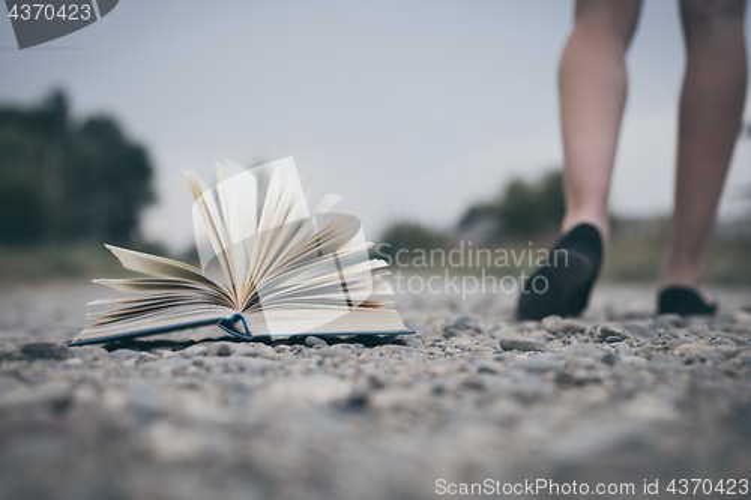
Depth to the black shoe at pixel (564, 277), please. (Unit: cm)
80.6
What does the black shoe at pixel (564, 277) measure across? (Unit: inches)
3.2
